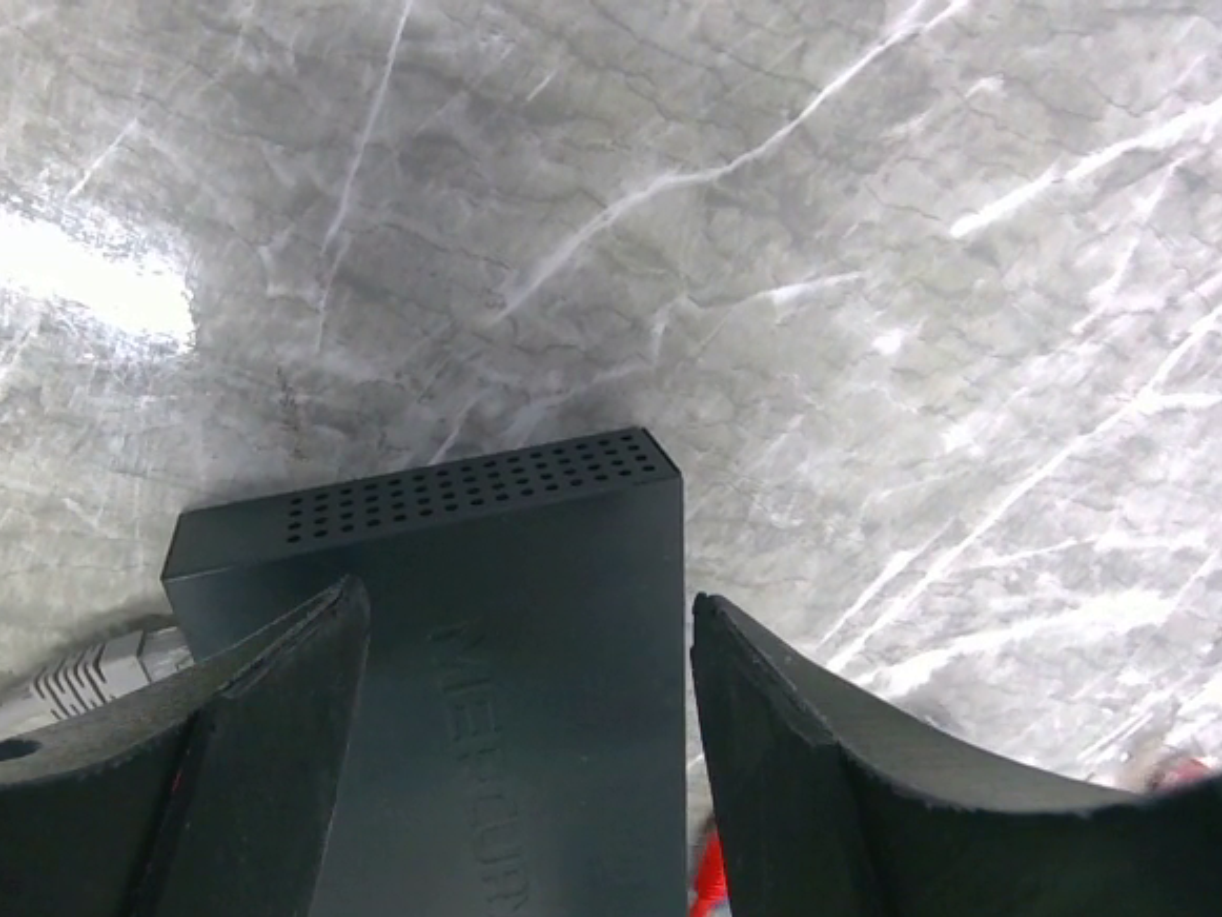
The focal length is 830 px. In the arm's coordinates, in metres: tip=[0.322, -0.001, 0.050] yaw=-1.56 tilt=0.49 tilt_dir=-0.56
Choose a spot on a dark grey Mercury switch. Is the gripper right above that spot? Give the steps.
Dark grey Mercury switch: pixel (505, 857)
Going straight down, the gripper lands at: (508, 562)
Gap right in the image ~ -0.002 m
Gap up in the image ~ -0.087 m
Image right, in the arm's axes = (cos(yaw), sin(yaw)) = (cos(-1.56), sin(-1.56)) = (0.011, -1.000)
Image up, in the arm's axes = (-sin(yaw), cos(yaw)) = (1.000, 0.011)
Move = gap right * image right + gap up * image up = -0.002 * (0.011, -1.000) + (-0.087) * (1.000, 0.011) = (-0.087, 0.001) m
Target = tip + move = (0.322, -0.001) + (-0.087, 0.001) = (0.235, 0.000) m
Length of the move = sqrt((-0.087)**2 + 0.001**2) = 0.087 m
Lined up (within 0.02 m)? 0.087 >= 0.02, so no
